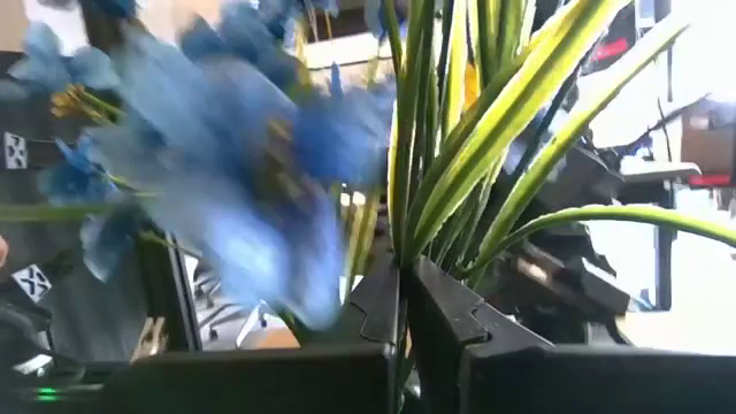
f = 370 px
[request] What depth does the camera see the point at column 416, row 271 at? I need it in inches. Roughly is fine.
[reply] I'd say 4 in.
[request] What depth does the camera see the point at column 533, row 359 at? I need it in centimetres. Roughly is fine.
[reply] 4 cm.
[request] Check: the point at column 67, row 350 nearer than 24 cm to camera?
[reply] no
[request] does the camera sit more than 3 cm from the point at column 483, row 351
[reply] yes
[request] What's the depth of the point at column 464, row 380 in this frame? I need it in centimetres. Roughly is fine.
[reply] Approximately 6 cm.
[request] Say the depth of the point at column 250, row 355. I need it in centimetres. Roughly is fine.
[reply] 3 cm.
